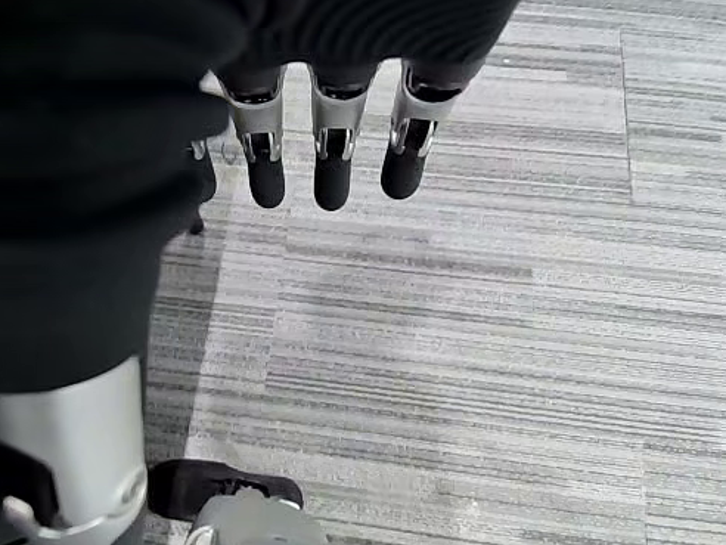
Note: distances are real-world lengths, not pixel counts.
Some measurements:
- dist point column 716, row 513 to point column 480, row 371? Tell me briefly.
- Around 29.6 cm, point to point.
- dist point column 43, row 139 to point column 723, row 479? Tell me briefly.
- Around 73.3 cm, point to point.
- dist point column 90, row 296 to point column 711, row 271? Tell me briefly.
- Around 76.2 cm, point to point.
